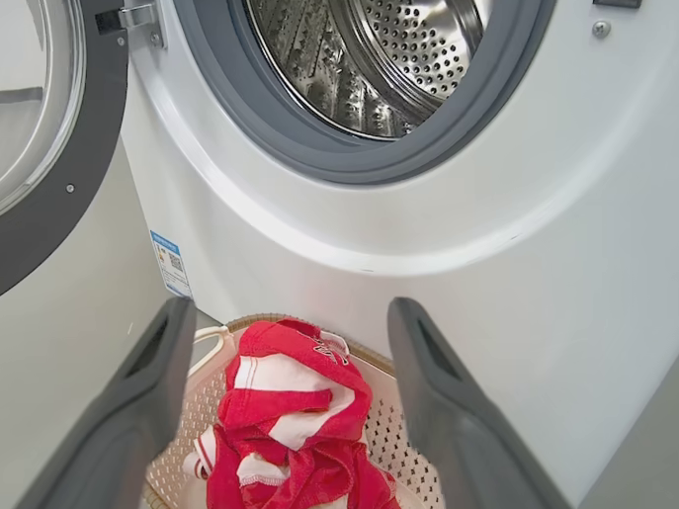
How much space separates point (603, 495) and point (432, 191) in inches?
15.55

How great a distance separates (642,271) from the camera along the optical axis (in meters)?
0.309

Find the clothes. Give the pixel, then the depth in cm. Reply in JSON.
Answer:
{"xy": [287, 451], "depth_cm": 46.4}

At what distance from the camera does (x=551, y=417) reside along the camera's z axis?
405mm

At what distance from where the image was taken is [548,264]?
1.125ft

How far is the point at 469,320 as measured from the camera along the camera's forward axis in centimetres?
40.5

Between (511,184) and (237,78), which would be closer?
(511,184)

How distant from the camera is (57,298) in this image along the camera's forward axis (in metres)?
0.790

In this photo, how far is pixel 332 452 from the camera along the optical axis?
0.463m

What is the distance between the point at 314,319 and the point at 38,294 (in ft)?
1.872

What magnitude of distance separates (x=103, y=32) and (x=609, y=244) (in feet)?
1.466

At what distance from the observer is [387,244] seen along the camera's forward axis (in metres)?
0.442

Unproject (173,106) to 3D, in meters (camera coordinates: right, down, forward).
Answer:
(-0.185, -0.165, 0.524)

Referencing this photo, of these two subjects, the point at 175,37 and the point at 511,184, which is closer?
the point at 511,184

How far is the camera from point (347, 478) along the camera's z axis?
466mm

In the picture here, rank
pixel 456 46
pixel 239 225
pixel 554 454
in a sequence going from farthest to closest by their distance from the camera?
pixel 456 46
pixel 239 225
pixel 554 454

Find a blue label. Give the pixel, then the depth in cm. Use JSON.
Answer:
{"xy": [168, 263], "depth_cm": 69.9}

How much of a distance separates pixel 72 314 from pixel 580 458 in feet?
2.404

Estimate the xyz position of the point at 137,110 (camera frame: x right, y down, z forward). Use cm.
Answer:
(-23.6, -16.9, 54.6)
